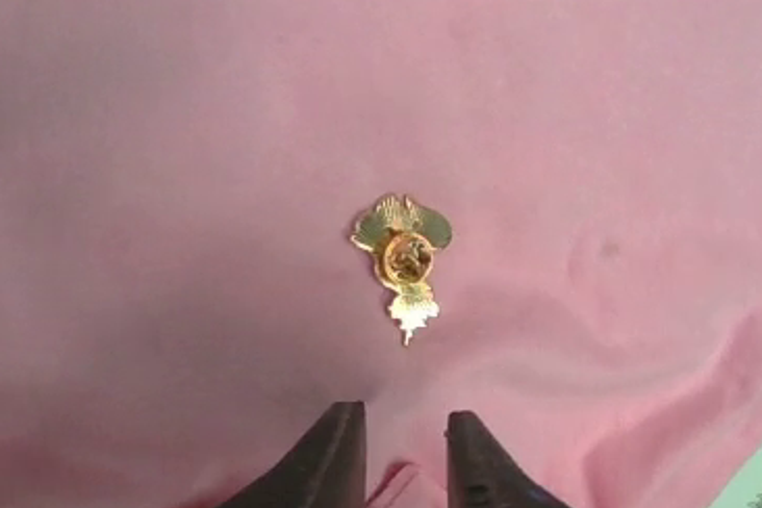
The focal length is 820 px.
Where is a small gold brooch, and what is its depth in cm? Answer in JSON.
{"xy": [400, 234], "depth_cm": 17.5}
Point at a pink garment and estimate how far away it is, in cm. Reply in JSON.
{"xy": [715, 78], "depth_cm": 18.4}
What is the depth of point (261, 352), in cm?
18.0
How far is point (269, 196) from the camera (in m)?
0.164
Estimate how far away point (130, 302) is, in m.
0.165
